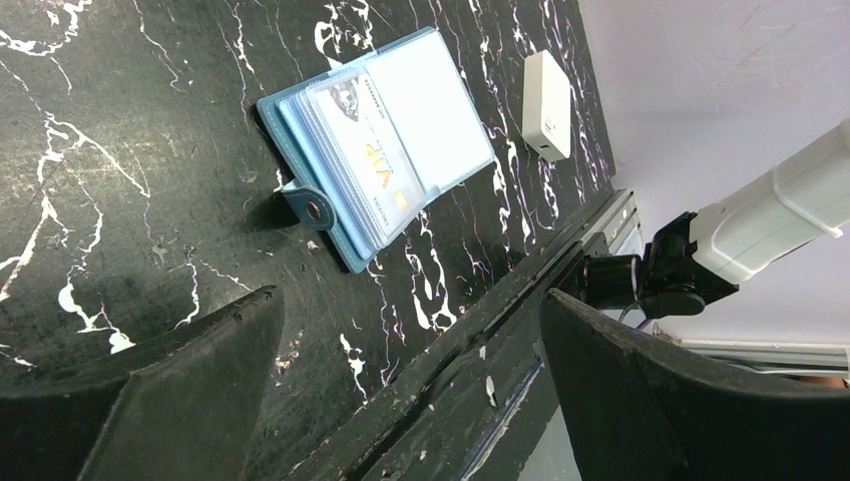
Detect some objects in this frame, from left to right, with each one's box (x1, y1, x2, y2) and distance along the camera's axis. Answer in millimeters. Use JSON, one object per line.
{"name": "light blue plastic case", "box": [258, 27, 494, 273], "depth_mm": 249}
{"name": "white box", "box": [522, 50, 571, 162], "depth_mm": 442}

